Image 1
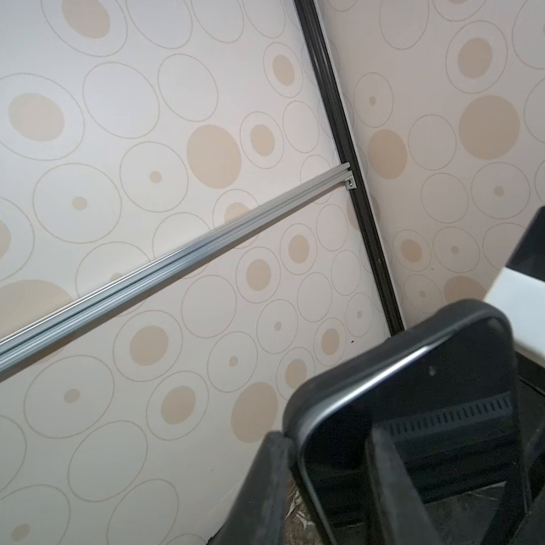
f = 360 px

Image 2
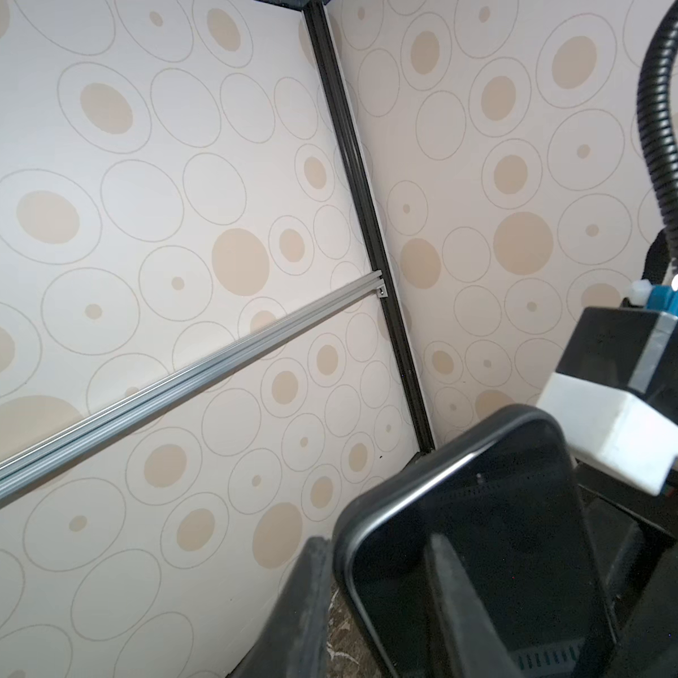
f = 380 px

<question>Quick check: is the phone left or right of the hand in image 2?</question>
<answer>Right</answer>
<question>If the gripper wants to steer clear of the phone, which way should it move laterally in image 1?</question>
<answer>Left</answer>
